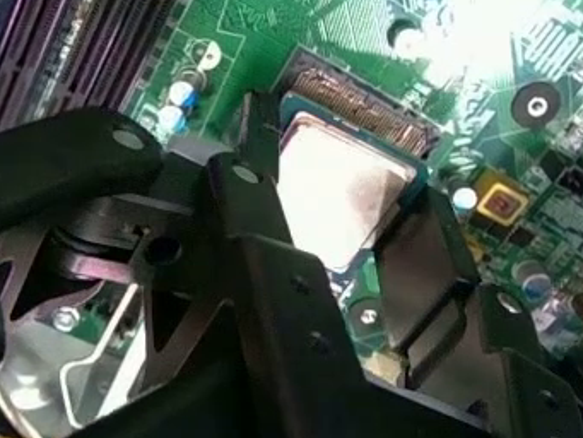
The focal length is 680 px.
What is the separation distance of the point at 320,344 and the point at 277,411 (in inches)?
0.52

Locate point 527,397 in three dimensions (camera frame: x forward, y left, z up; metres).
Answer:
(0.095, -0.033, -0.025)

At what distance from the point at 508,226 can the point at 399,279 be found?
0.05 meters

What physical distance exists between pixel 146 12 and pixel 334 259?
7.2cm

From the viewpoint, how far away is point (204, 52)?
0.519 ft

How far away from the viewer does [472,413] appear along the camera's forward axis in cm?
10.1

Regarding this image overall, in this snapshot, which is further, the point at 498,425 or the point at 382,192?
the point at 382,192

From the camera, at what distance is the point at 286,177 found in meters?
0.15

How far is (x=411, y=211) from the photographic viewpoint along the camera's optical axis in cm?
15.7

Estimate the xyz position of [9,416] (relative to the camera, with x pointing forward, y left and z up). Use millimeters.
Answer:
(200, 84, -59)

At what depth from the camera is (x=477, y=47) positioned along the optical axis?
15.9cm

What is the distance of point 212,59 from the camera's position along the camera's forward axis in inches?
6.24

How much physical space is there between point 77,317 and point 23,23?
0.280 feet

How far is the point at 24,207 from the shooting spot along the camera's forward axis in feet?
0.28

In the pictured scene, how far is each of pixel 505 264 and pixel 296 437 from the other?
13.8 centimetres

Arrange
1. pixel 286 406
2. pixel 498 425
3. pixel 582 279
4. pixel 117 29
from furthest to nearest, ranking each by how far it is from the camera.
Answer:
pixel 582 279
pixel 117 29
pixel 498 425
pixel 286 406

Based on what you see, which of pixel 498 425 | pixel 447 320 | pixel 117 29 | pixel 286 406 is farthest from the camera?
pixel 117 29

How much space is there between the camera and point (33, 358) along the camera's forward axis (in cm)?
21.5

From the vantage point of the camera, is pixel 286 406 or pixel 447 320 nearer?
pixel 286 406

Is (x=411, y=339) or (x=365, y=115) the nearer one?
(x=411, y=339)

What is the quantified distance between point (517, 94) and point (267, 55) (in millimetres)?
62

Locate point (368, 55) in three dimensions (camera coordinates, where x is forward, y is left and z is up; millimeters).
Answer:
(160, -18, 38)

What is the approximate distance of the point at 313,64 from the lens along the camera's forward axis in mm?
158
